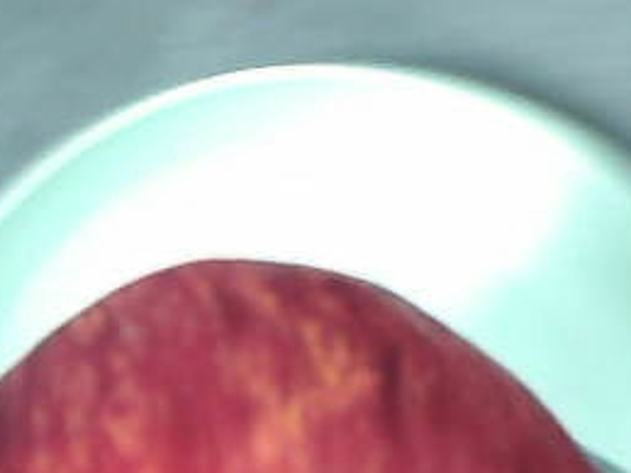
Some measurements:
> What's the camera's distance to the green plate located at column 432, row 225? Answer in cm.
It's roughly 25.2 cm from the lens.
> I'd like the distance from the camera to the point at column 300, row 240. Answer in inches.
Maybe 10.2 in.
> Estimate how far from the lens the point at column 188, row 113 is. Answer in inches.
It's about 9.6 in away.
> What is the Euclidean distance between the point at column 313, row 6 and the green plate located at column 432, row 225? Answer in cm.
roughly 6.4 cm
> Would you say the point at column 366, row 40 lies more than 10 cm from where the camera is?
Yes
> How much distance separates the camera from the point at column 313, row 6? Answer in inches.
Around 10.7 in.
